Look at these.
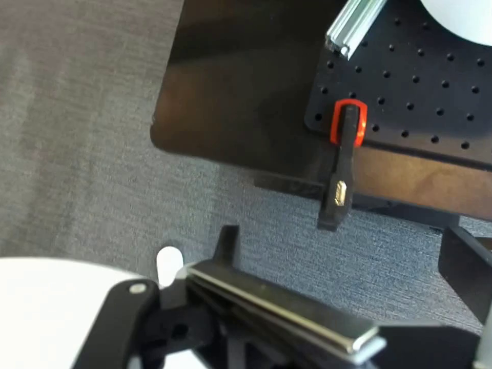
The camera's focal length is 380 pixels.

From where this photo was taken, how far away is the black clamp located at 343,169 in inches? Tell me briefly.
I'd say 12.5 inches.
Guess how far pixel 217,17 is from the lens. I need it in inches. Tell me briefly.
16.6 inches.
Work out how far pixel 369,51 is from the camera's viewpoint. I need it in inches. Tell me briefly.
About 13.8 inches.
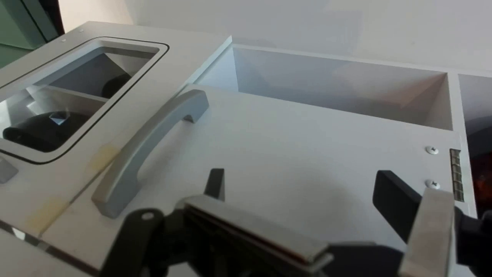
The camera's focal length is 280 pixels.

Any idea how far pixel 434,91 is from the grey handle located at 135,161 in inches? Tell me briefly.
It's about 11.8 inches.
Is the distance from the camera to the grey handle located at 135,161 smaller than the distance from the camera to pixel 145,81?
yes
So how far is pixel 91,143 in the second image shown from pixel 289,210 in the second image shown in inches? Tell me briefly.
Approximately 7.1 inches.
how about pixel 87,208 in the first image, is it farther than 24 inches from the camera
yes
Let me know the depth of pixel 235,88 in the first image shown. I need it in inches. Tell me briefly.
I'd say 15.8 inches.
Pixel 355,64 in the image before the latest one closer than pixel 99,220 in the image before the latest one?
yes
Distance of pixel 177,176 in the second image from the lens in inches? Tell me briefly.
Looks like 8.3 inches.
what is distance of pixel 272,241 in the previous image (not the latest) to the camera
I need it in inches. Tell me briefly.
I'd say 46.2 inches.
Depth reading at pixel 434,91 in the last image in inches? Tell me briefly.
11.6 inches or so.
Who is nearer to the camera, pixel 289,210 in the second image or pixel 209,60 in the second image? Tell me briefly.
Pixel 289,210 in the second image, I think.
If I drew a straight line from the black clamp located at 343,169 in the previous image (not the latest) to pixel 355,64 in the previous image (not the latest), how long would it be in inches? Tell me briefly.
4.3 inches or so.
